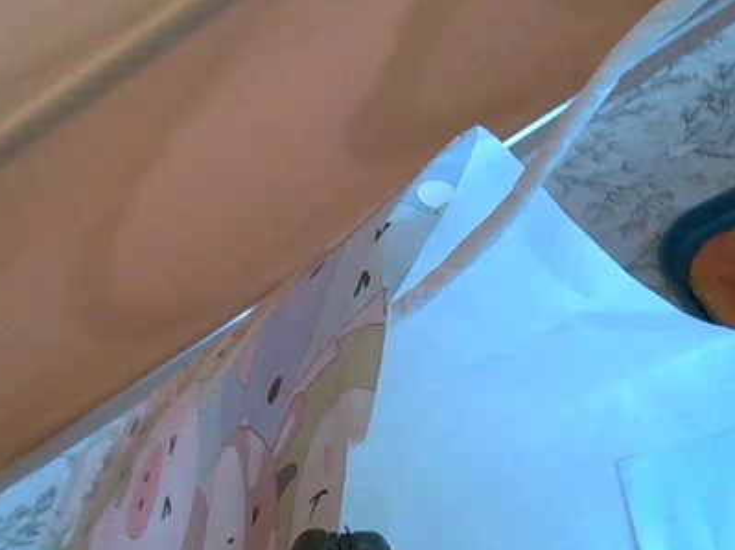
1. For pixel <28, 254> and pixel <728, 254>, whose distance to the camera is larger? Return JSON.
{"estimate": "pixel <28, 254>"}
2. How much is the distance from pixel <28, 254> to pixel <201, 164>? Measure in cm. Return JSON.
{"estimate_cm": 12.5}
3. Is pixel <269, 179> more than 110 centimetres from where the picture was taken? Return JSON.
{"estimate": false}
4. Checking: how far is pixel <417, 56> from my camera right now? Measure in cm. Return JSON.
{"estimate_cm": 47.8}
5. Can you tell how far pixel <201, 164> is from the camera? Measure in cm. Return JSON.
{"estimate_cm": 46.1}
